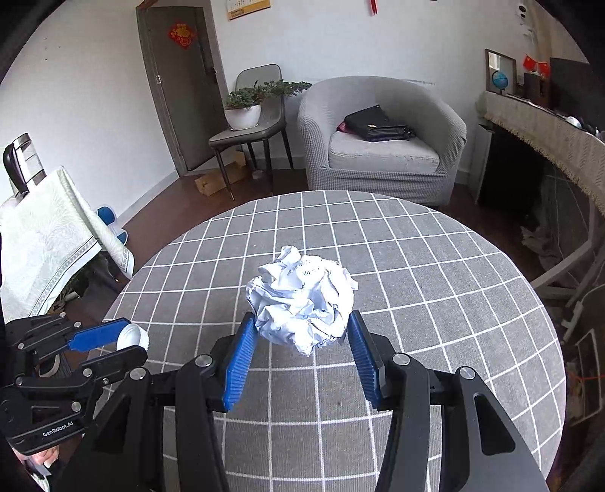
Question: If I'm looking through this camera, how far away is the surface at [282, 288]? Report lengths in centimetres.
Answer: 11.0 centimetres

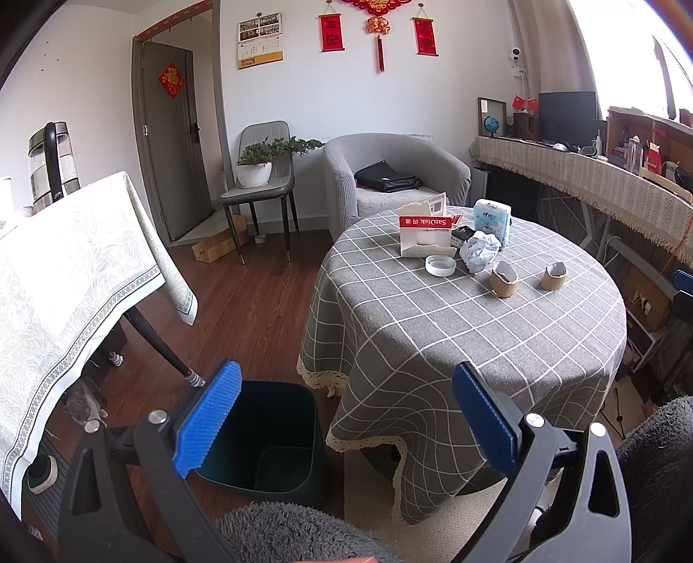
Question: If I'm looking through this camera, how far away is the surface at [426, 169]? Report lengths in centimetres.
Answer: 135.5 centimetres

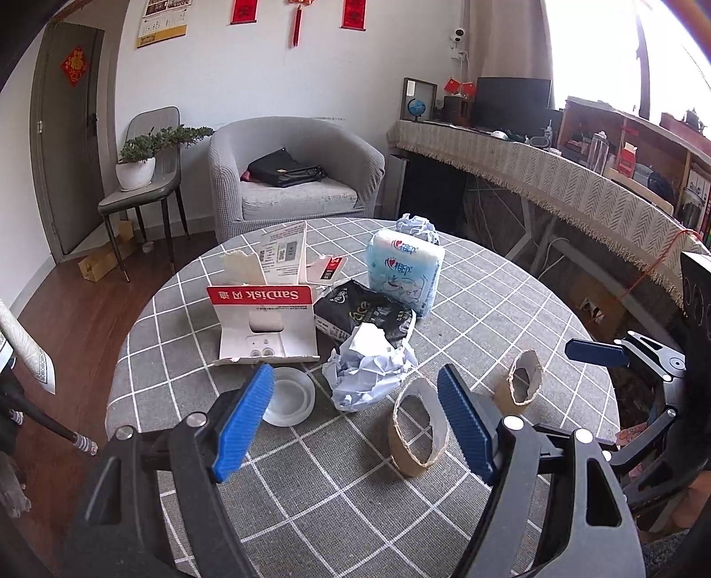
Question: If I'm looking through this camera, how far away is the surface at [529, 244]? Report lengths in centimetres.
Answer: 105.7 centimetres

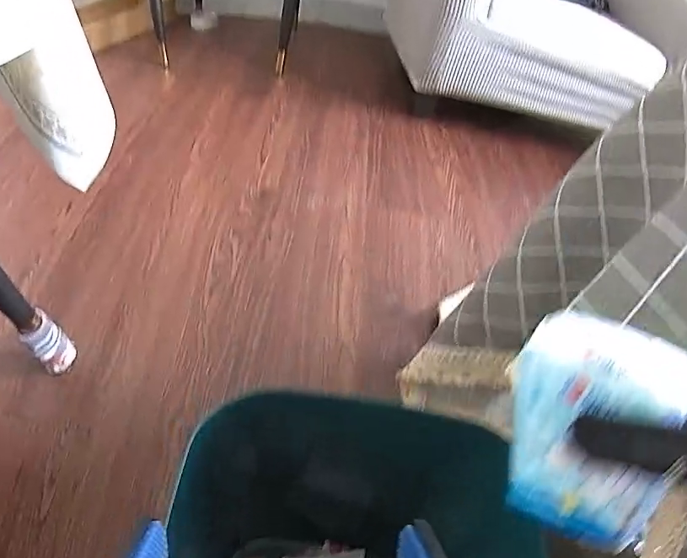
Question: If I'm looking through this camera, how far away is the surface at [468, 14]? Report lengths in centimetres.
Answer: 90.7 centimetres

